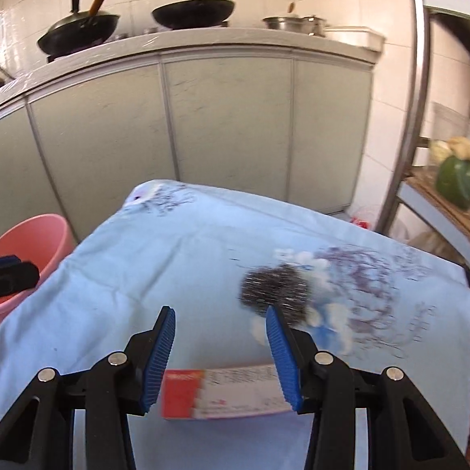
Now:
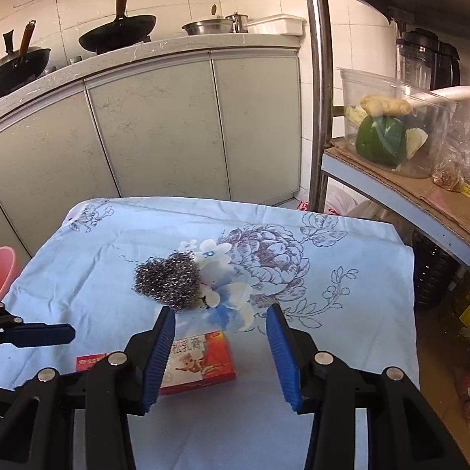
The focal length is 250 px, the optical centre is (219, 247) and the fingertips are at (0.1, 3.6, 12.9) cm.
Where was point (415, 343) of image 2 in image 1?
out of view
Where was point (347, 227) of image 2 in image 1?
[429, 264]
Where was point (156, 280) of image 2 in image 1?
[267, 291]
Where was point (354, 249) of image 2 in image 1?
[435, 287]
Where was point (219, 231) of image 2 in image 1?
[317, 245]
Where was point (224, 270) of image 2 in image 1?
[323, 289]
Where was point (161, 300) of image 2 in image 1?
[262, 311]
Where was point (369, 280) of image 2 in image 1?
[443, 318]
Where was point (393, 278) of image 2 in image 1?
[460, 320]
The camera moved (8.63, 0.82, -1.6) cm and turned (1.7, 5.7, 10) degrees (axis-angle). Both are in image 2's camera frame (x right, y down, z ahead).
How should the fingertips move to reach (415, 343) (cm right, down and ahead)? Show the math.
Same point in image 1: out of view, so can't triangulate
Depth by eye ≈ 16.0 cm
Right of the camera ≈ 17.5 cm
Down from the camera ≈ 8.6 cm
Offset = (right, down, depth) − fingertips = (17.5, 8.6, 16.0) − (0.1, 3.6, 12.9) = (17.4, 5.0, 3.1) cm
Between the fingers? no
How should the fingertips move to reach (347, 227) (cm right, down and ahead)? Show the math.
Same point in image 1: (429, 264)
Lens distortion: too large to triangulate
Depth by eye ≈ 27.0 cm
Right of the camera ≈ 15.2 cm
Down from the camera ≈ -2.4 cm
Offset = (right, down, depth) − fingertips = (15.2, -2.4, 27.0) − (0.1, 3.6, 12.9) = (15.1, -6.0, 14.1) cm
Between the fingers? no
